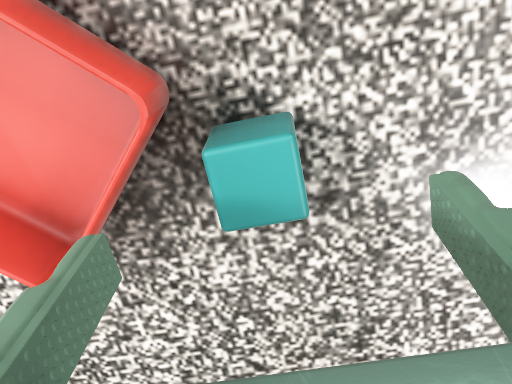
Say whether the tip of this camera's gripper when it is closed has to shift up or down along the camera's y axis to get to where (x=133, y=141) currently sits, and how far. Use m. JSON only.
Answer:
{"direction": "up", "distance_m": 0.033}

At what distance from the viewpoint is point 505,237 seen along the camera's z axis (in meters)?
0.10

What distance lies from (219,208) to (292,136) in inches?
1.75

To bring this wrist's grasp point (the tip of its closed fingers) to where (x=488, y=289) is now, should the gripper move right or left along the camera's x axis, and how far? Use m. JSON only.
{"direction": "right", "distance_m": 0.054}

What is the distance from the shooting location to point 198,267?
0.25 metres

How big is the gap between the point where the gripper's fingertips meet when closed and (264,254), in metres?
0.10

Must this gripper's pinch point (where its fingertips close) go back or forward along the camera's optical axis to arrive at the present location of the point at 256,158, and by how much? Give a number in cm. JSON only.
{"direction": "forward", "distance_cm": 2.8}

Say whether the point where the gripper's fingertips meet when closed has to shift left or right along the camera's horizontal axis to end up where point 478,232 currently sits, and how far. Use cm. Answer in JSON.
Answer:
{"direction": "right", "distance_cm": 5.1}

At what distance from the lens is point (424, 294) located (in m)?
0.25

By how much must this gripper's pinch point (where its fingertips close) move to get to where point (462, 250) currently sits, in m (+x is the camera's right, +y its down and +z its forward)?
(0.054, 0.003, -0.030)

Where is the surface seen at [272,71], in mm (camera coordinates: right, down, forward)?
(8, -56, 205)

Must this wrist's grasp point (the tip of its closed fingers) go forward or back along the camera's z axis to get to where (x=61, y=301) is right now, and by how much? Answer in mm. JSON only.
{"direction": "back", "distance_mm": 30}

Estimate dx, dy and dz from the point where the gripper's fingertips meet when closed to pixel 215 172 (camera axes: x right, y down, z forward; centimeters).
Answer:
(-2.0, -2.1, 3.1)

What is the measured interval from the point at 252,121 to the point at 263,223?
49 millimetres

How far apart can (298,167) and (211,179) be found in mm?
37

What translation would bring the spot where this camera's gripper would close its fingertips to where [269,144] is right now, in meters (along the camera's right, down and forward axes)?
(0.002, -0.032, 0.025)

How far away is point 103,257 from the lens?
14.9cm

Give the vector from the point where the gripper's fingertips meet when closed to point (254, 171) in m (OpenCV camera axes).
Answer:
(-0.004, -0.022, 0.030)

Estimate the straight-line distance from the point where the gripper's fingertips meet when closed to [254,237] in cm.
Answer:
9.0

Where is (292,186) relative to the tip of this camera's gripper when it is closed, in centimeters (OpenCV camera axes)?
(1.2, -1.5, 3.3)
